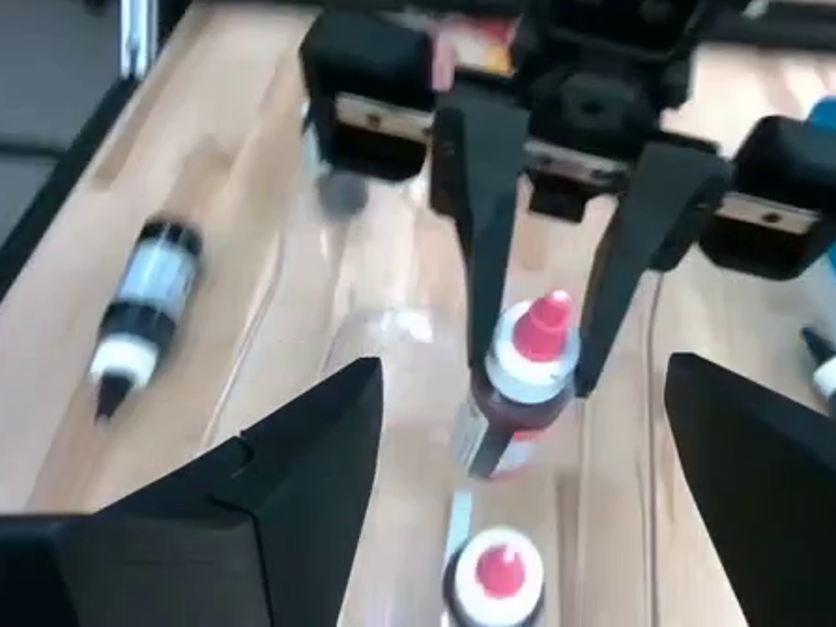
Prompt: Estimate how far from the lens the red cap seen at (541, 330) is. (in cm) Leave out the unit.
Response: 16

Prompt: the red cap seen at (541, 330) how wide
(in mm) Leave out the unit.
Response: 14

